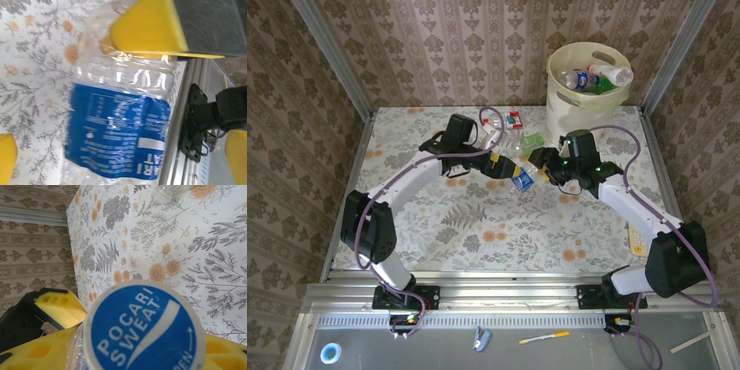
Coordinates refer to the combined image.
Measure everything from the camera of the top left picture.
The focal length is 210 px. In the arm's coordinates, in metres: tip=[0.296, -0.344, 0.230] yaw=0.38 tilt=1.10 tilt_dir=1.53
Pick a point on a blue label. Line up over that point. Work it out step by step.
Blue label: at (116, 125)
Spot straight below the gripper: (89, 148)
Error right in the image ≈ 0.008 m
Error up in the image ≈ 0.012 m
Image right, in the arm's axes = (cos(yaw), sin(yaw)) = (cos(0.38), sin(0.38)) = (0.929, 0.371)
Image up, in the arm's axes = (-sin(yaw), cos(yaw)) = (-0.371, 0.929)
Move = error right * image right + error up * image up = 0.008 * (0.929, 0.371) + 0.012 * (-0.371, 0.929) = (0.003, 0.014) m
Target = tip + move = (0.296, -0.344) + (0.003, 0.014) = (0.299, -0.330) m
Distance to move = sqrt(0.003^2 + 0.014^2) = 0.014 m
Lined up already (within 0.02 m)? 0.014 < 0.02, so yes
